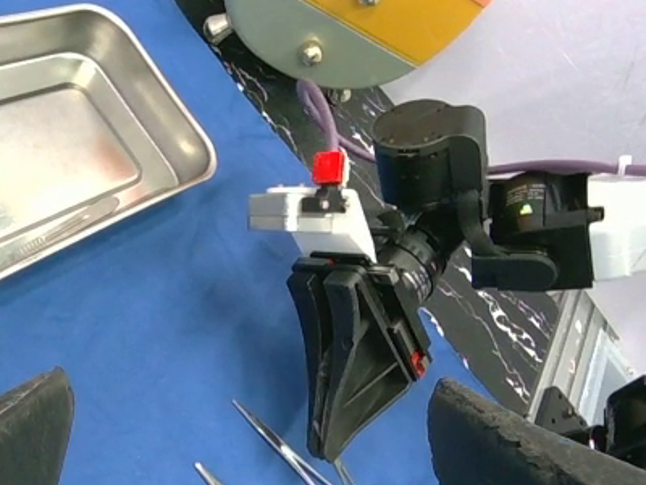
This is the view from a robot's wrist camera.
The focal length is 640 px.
Input: Check: the tray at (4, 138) lies to the left of the end effector?
Output: Yes
Input: In this picture, how far from the camera is the tray, in mm? Leave out the unit.
Output: 430
Input: The blue cloth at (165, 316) - right of the hand or not?
Output: No
Input: how far is the blue cloth in front of gripper along the direction its pointing
In mm, please. Leave out the unit.
Output: 203
